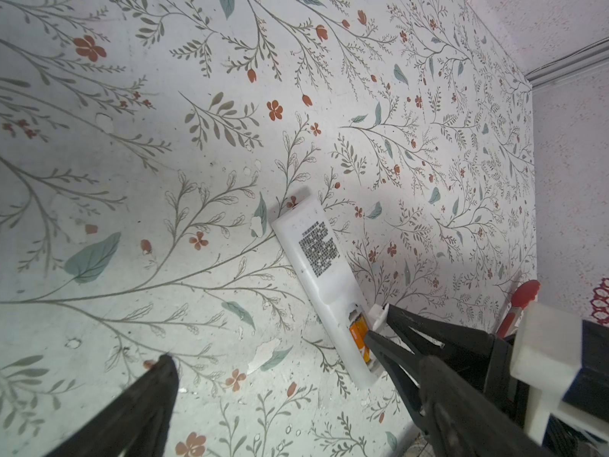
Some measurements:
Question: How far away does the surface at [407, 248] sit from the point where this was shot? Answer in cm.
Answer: 32.7 cm.

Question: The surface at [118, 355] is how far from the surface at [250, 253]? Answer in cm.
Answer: 10.2 cm.

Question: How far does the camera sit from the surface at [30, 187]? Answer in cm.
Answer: 13.7 cm.

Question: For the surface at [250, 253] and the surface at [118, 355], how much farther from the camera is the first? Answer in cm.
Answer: 5.1 cm.

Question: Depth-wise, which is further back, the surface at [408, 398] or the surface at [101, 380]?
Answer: The surface at [408, 398].

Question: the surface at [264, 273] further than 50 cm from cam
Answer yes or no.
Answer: No.

